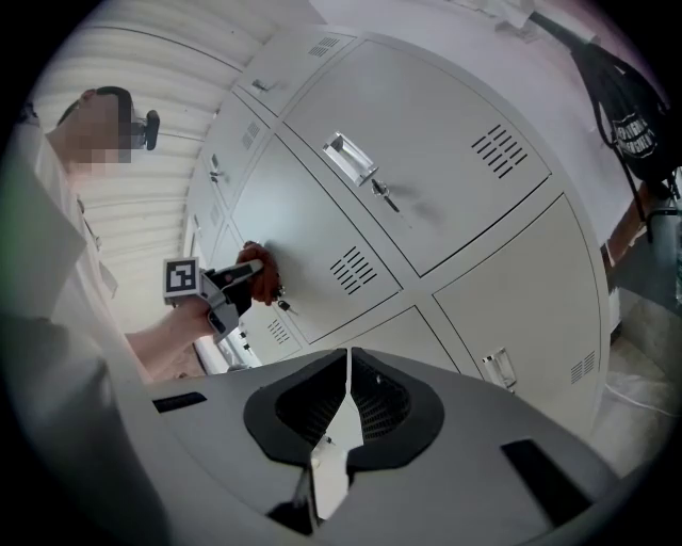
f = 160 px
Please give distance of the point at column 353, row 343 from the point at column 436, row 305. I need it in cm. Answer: 17 cm
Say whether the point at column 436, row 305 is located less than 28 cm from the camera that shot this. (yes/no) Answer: yes
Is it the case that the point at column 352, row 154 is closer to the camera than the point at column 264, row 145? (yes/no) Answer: yes
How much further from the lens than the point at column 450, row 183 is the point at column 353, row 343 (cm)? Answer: 12 cm
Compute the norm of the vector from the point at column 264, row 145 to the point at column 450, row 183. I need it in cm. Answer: 40 cm
